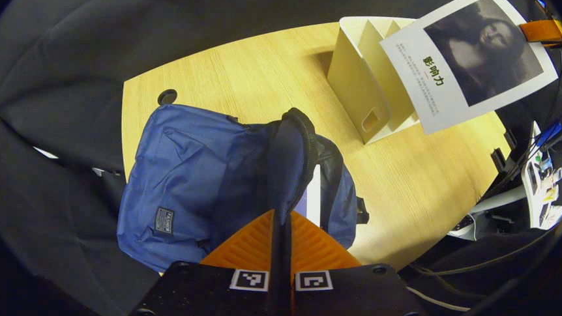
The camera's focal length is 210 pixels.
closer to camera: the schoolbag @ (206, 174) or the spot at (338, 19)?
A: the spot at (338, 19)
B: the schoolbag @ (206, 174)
B
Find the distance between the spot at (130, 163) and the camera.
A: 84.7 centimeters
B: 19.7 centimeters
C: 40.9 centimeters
C
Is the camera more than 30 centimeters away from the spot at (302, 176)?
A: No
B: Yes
A
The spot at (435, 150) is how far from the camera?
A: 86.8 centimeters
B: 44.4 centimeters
B
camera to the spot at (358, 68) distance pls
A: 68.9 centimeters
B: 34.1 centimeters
B
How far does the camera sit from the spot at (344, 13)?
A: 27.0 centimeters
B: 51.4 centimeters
B
